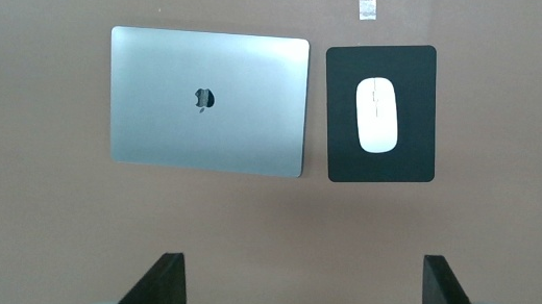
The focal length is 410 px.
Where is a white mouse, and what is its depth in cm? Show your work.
Location: (374, 97)
Edge pixels: (374, 77), (379, 152)
Size in the image = √((379 - 374)² + (152 - 77)²) = 75 px
True size ≈ 11.4 cm
Distance from the camera = focal length × true size / size in the image = 410 × 11.4 / 75 = 62.3 cm
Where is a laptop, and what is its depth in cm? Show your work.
Location: (210, 101)
Edge pixels: (110, 94), (305, 108)
Size in the image = √((305 - 110)² + (108 - 94)²) = 196 px
True size ≈ 30.6 cm
Distance from the camera = focal length × true size / size in the image = 410 × 30.6 / 196 = 64.0 cm
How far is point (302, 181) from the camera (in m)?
0.632
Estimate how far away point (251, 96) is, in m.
0.611
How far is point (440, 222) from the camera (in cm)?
62.7
